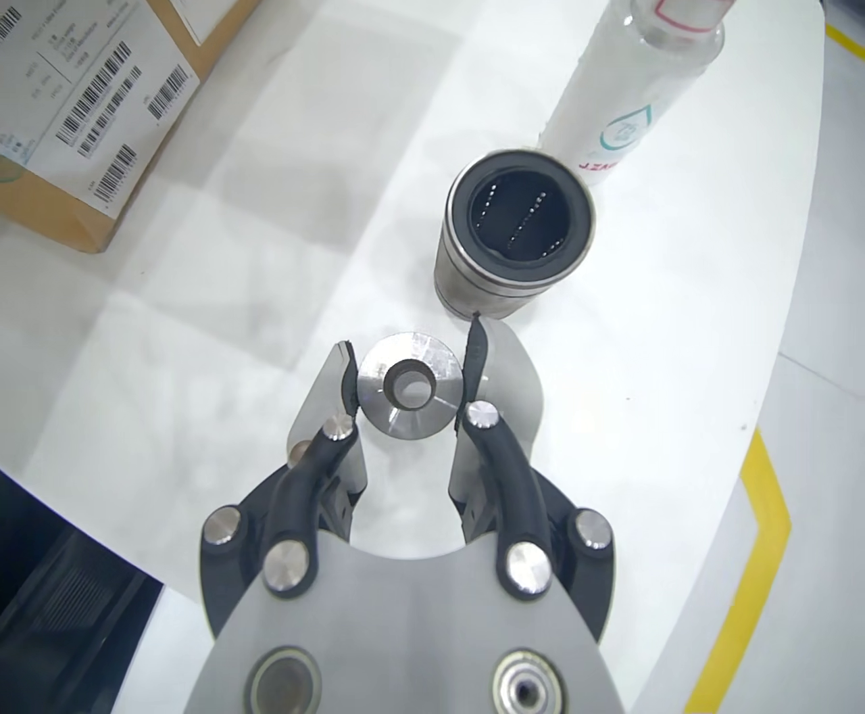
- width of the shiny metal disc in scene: 36 millimeters.
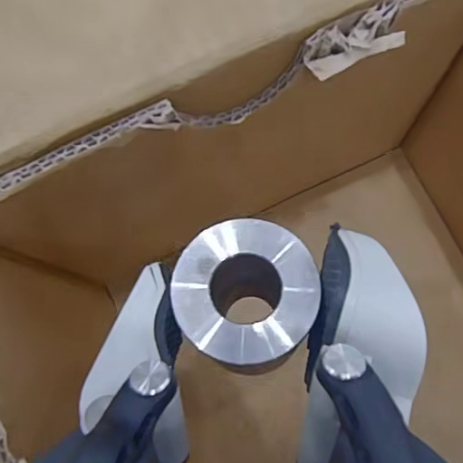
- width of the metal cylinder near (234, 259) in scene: 38 millimeters.
